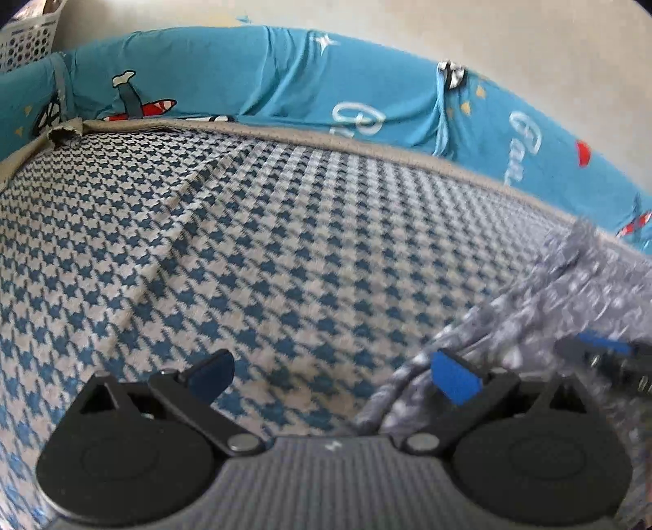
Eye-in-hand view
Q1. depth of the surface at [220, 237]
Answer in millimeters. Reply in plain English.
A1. Roughly 232 mm from the viewpoint.

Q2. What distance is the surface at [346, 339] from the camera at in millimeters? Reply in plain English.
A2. The camera is 193 mm from the surface at [346, 339].

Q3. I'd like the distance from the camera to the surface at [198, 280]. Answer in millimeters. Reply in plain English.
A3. Estimated at 199 mm.

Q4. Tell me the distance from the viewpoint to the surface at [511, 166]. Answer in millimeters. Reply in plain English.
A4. Looks like 430 mm.

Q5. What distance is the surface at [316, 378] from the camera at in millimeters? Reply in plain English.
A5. Approximately 169 mm.

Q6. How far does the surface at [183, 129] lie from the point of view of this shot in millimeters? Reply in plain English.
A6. Maybe 351 mm.

